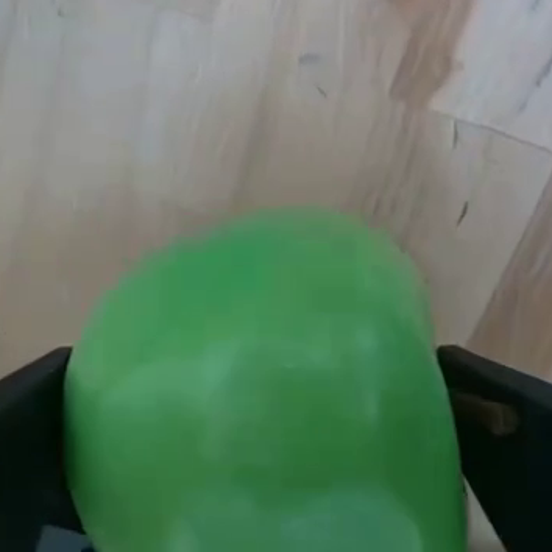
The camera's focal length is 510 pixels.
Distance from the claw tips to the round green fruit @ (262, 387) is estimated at 4.2cm.
